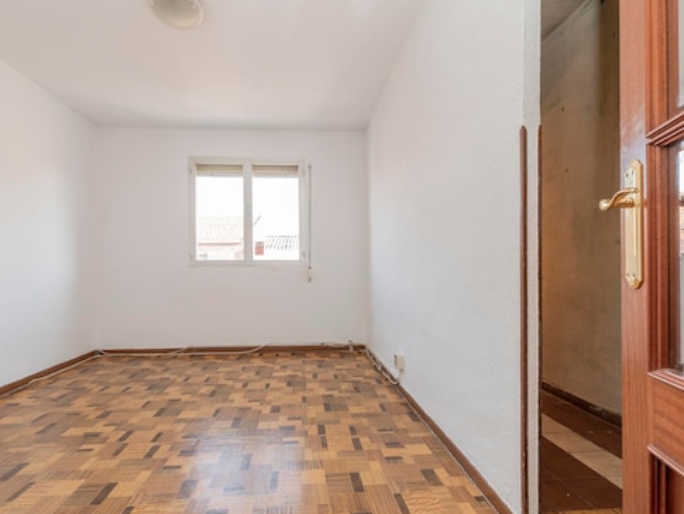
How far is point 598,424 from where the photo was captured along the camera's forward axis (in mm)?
2472

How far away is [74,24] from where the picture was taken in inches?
105

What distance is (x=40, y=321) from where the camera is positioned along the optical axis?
3512 millimetres

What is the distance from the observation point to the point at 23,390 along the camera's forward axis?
3133 millimetres

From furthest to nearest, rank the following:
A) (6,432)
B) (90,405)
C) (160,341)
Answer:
1. (160,341)
2. (90,405)
3. (6,432)

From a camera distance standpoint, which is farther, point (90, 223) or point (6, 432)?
point (90, 223)

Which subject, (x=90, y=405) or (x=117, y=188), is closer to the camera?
(x=90, y=405)

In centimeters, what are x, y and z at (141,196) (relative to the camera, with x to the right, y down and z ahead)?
(-235, -70, 461)

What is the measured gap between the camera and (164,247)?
463cm

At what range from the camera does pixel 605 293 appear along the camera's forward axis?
8.71 feet

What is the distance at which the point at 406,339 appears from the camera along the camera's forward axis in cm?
292

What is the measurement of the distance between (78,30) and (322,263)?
3.09 m

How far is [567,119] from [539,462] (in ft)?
8.35

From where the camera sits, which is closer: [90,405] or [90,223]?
[90,405]

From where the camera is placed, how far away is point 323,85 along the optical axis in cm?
366

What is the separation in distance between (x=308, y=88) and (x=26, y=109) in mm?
2475

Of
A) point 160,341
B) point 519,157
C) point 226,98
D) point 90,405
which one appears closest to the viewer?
point 519,157

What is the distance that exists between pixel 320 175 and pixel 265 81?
4.90 ft

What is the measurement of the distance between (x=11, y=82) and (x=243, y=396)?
3.19 meters

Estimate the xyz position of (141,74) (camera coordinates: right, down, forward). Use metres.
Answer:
(-1.69, -1.54, 3.35)

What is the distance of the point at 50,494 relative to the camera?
1602 millimetres

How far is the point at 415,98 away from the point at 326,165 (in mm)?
2249

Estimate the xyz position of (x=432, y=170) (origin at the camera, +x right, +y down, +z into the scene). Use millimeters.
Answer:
(514, -496, 2359)
